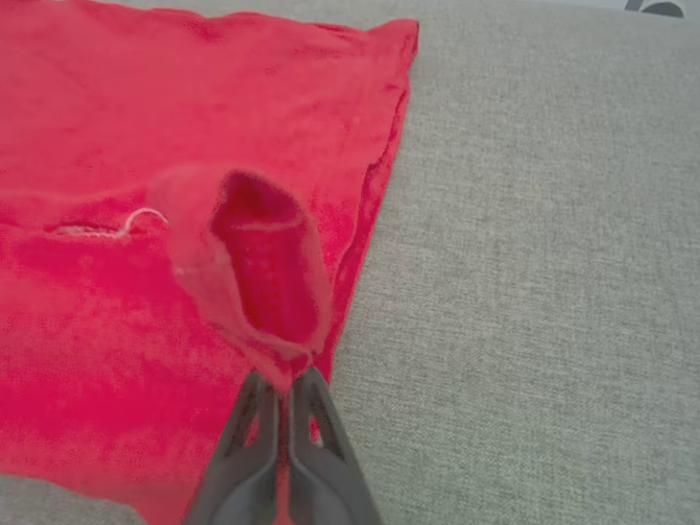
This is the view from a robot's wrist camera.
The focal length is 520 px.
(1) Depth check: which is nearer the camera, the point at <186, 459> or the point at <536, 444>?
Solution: the point at <186, 459>
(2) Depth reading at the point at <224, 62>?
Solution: approximately 24.3 centimetres
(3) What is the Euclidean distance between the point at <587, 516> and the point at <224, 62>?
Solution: approximately 22.7 centimetres
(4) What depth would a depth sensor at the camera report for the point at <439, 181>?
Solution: approximately 21.2 centimetres
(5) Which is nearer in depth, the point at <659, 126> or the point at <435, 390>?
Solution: the point at <435, 390>
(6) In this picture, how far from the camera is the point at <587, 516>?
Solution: approximately 14.7 centimetres
